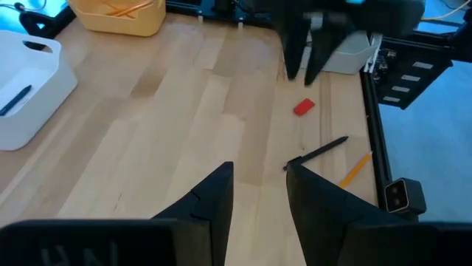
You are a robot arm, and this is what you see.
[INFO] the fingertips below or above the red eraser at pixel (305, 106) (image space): below
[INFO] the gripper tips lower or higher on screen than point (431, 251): higher
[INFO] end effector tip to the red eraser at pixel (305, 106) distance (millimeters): 400
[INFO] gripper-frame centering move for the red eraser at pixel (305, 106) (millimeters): right: 124, down: 54
